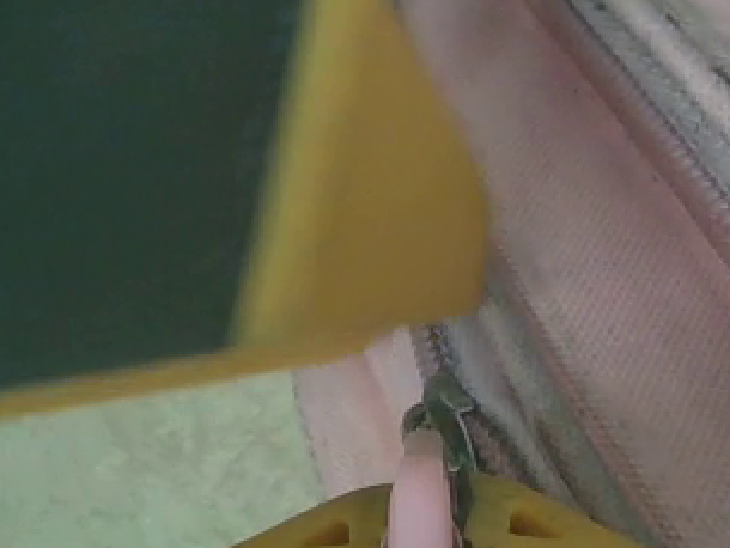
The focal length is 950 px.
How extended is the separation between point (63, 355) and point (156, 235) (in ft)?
0.036

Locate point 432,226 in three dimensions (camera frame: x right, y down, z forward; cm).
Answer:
(0.7, -0.5, 9.5)

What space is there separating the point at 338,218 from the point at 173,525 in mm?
226

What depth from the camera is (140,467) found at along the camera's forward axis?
301 mm

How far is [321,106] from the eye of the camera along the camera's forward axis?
0.078 metres

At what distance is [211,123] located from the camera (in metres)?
0.075

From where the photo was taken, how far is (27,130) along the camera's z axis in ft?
0.230

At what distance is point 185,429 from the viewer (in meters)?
0.297

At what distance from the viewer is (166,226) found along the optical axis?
0.238ft

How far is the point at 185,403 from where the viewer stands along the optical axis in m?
0.301

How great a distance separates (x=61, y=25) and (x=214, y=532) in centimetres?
22.5

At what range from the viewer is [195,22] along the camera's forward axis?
0.076 meters

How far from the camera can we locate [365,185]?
0.083 m

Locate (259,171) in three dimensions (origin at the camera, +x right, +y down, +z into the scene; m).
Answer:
(-0.008, -0.008, 0.076)

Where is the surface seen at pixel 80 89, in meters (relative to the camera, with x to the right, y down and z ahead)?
(-0.021, -0.014, 0.072)
